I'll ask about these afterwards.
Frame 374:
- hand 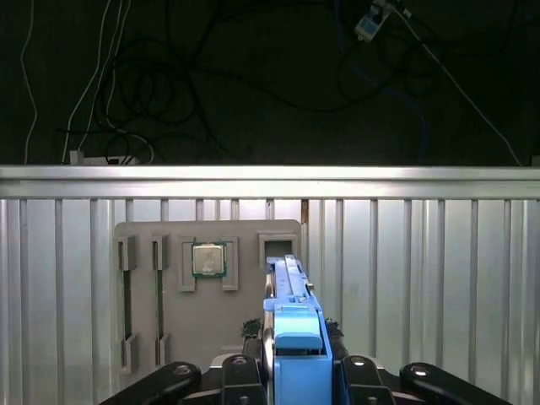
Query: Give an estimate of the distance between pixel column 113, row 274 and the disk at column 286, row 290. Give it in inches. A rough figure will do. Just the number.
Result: 11
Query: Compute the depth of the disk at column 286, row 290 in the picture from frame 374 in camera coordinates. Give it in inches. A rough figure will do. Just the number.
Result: 7
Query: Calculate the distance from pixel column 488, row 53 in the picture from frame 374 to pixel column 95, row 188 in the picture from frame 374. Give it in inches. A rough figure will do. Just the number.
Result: 56
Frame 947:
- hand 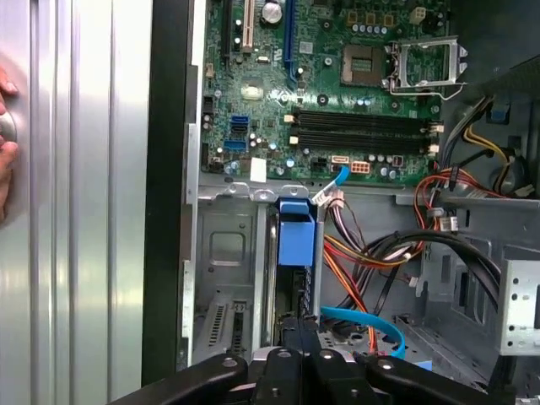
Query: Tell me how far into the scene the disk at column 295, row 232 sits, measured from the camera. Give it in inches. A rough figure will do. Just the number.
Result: 8
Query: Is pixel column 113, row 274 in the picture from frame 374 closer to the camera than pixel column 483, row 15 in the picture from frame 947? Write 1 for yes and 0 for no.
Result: 0
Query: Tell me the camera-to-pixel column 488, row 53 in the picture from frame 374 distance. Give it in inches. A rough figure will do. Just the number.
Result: 48
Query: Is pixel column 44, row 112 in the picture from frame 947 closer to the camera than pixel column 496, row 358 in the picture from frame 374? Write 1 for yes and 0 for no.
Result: 1
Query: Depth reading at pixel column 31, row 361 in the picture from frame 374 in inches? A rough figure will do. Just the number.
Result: 15
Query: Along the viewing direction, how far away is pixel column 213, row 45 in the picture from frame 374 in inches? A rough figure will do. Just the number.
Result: 47
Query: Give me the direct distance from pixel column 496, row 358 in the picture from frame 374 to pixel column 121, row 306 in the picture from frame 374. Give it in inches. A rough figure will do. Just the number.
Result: 17
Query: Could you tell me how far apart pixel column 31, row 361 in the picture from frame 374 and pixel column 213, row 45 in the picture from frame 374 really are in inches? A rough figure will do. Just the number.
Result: 44
